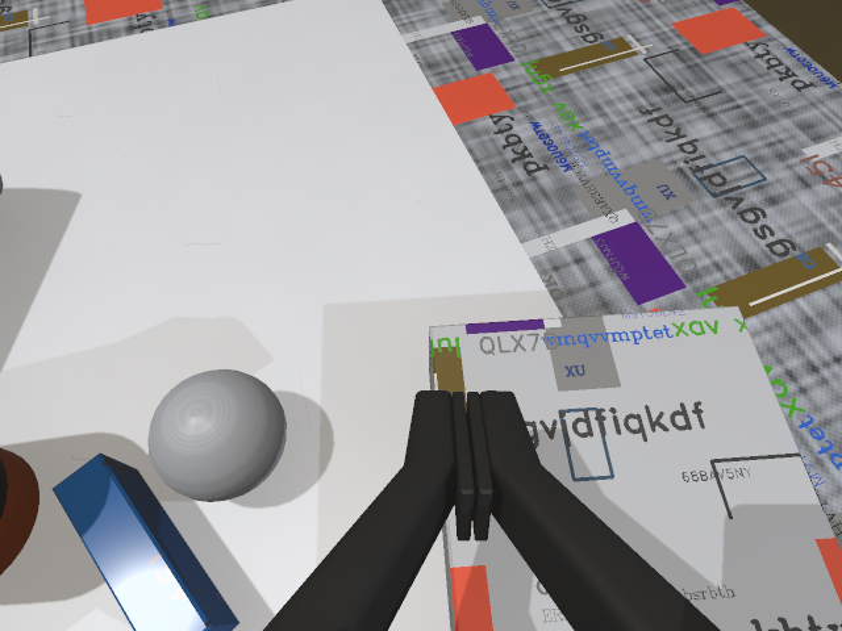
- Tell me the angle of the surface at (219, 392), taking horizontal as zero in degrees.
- 25°
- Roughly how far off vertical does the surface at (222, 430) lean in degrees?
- 65°
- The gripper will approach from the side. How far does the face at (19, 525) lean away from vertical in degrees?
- 0°
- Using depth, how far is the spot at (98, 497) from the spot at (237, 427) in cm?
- 4.6cm
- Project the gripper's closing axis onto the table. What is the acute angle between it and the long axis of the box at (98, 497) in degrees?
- 46°
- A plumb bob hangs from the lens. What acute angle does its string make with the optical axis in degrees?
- 29°
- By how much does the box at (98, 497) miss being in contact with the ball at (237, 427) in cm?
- 0.9cm
